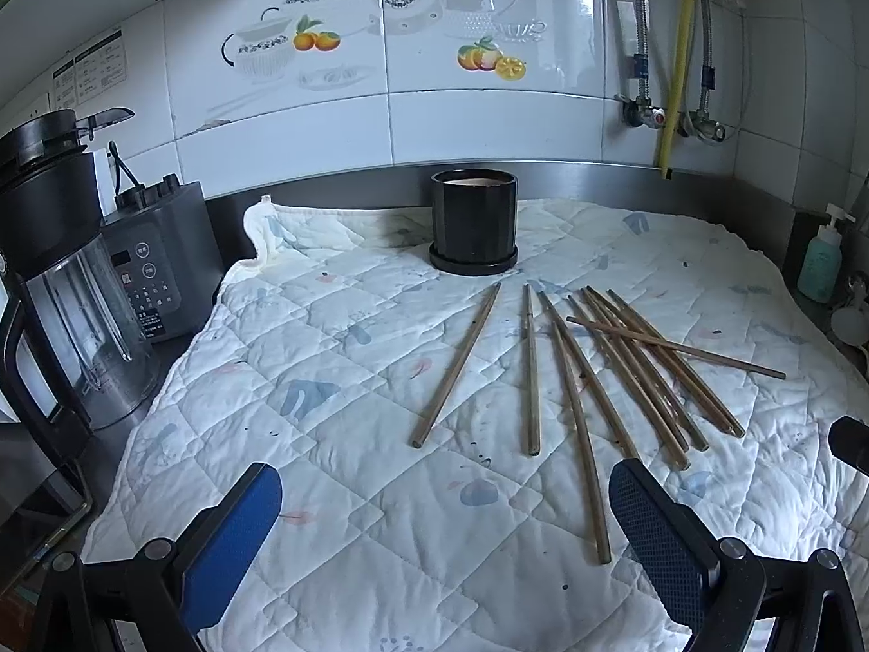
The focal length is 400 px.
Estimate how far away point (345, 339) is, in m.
0.363
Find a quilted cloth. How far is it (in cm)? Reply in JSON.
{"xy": [430, 591], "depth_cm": 17.9}
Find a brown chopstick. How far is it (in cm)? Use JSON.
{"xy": [598, 512], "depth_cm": 20.7}
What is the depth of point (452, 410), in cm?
28.6
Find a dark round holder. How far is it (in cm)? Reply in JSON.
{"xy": [473, 203], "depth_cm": 41.7}
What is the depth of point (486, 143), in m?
0.521
